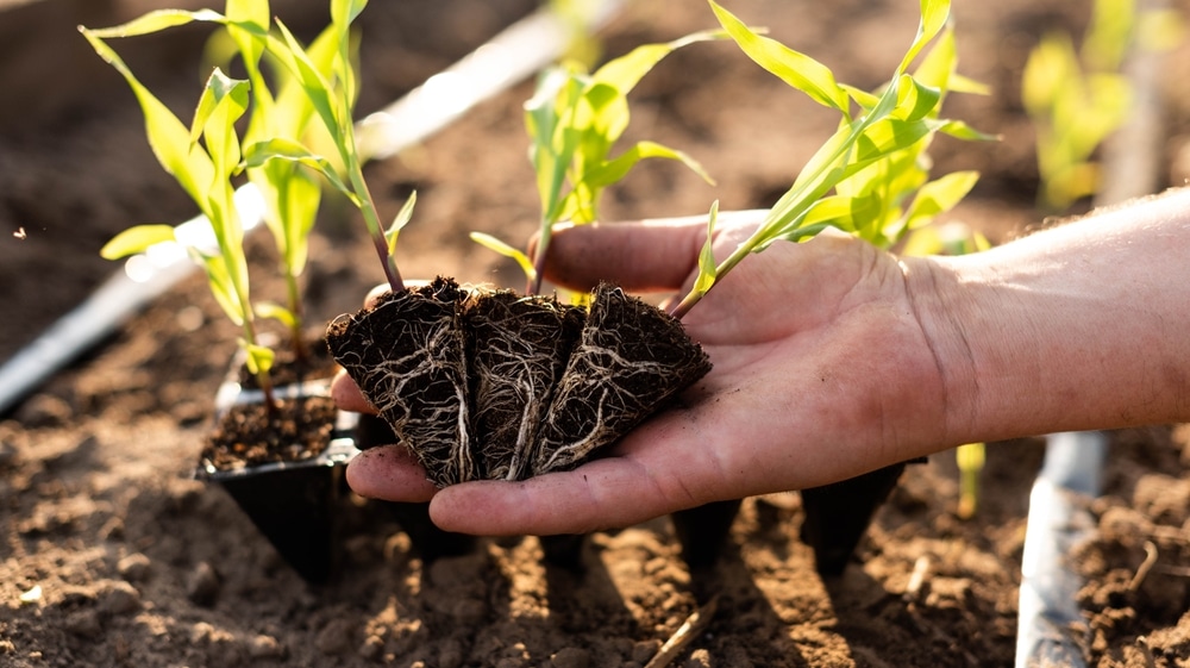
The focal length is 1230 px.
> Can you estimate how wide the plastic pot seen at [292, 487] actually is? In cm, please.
4.1 centimeters
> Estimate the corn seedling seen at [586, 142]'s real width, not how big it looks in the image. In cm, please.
Somewhere near 6.4 centimeters.
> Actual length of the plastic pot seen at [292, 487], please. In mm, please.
Somewhere around 62 millimeters.
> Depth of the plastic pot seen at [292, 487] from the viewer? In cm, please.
Depth: 37.8 centimeters.
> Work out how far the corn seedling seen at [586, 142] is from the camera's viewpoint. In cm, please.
The camera is 39.8 centimeters from the corn seedling seen at [586, 142].
